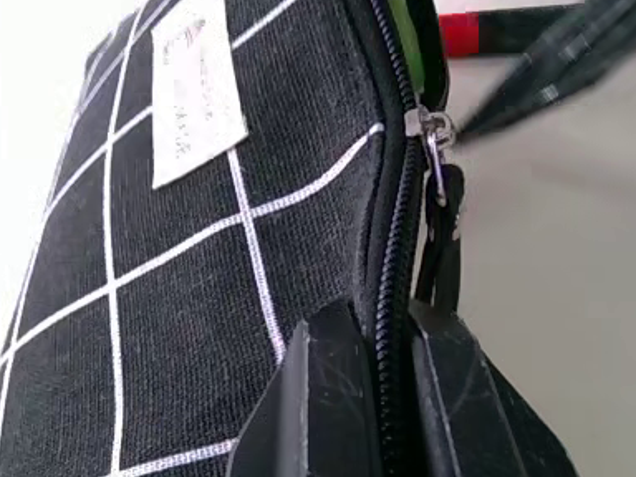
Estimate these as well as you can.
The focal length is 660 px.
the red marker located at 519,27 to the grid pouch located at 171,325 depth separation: 16.4 cm
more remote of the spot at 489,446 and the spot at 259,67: the spot at 259,67
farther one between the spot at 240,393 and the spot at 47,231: the spot at 47,231
